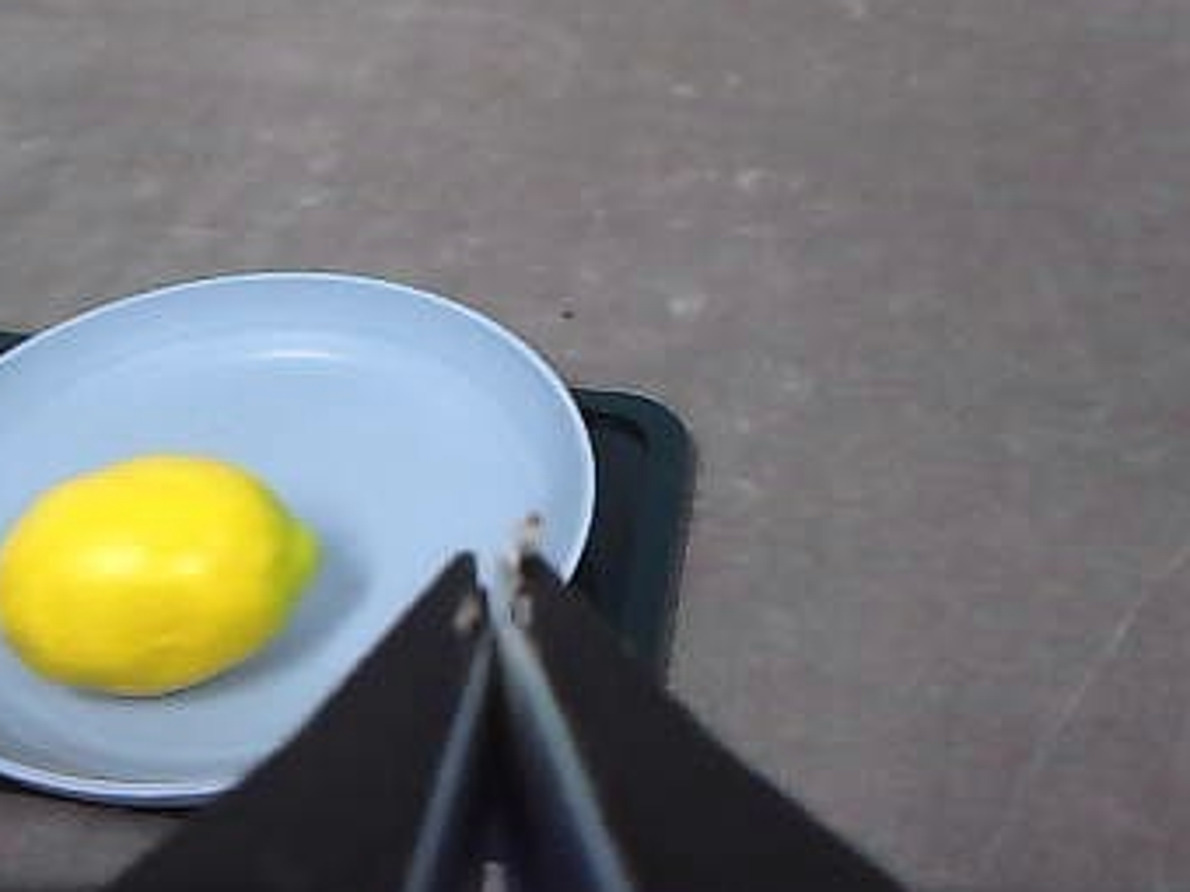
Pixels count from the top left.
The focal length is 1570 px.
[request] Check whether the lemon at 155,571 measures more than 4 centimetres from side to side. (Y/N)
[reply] Y
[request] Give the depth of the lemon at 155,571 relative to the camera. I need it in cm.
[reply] Somewhere near 37.8 centimetres.
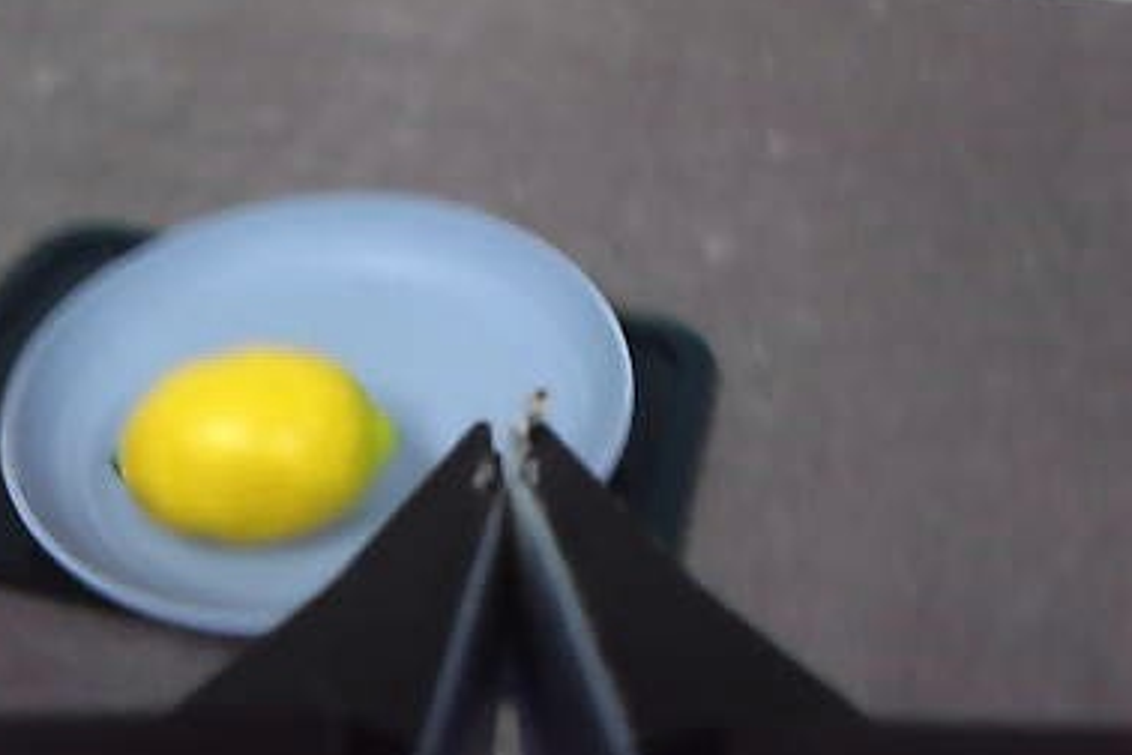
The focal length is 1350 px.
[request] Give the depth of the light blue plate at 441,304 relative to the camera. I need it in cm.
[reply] Somewhere near 50.1 centimetres.
